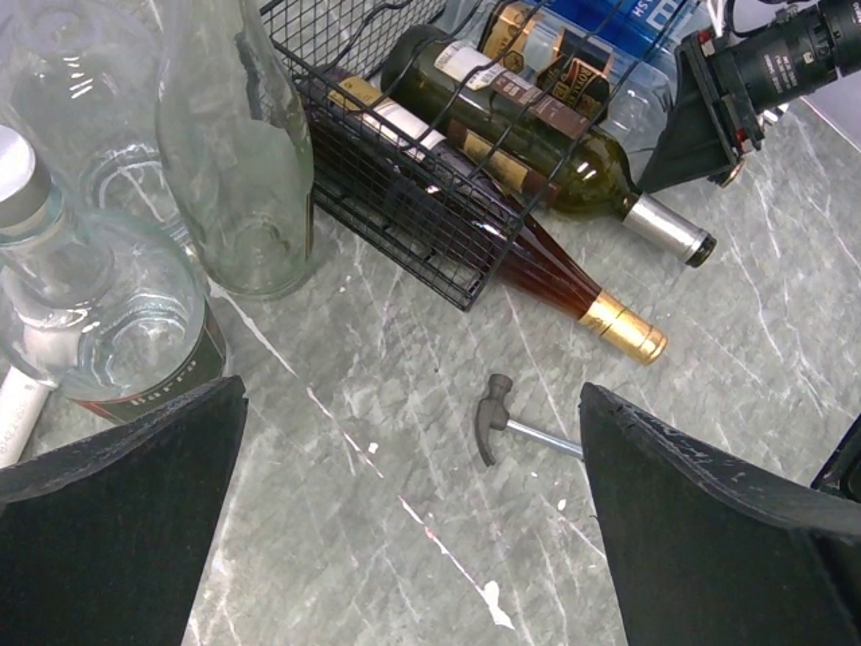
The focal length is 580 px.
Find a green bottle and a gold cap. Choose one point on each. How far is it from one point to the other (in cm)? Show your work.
Green bottle: at (480, 120), depth ~ 44.1 cm
Gold cap: at (615, 323), depth ~ 42.1 cm
Difference across the image ~ 18.2 cm
Depth difference = 44.1 - 42.1 = 2.0 cm
Total distance = sqrt(difference across the image**2 + depth difference**2) = sqrt(18.2**2 + 2.0**2) = 18.3 cm
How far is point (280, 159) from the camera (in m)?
0.30
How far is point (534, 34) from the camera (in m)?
0.47
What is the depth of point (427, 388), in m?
0.43
